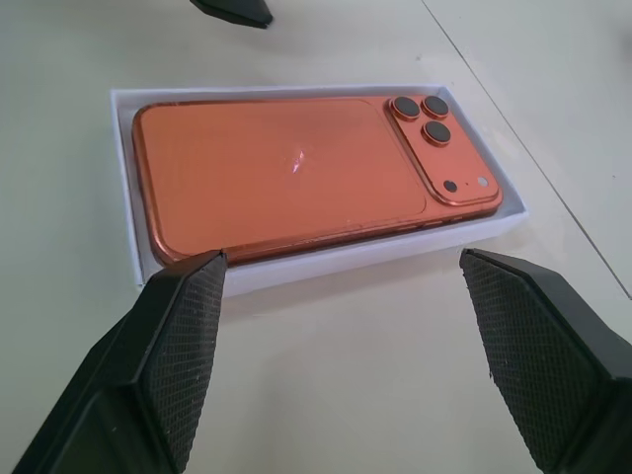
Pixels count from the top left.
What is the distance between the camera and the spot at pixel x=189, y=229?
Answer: 13.8 cm
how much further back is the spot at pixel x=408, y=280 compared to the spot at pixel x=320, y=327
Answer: 2.4 cm
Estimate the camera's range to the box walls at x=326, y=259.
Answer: 15.2 cm
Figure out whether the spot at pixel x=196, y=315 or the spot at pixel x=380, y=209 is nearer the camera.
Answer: the spot at pixel x=196, y=315
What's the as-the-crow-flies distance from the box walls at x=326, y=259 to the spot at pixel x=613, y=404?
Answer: 10.5 cm
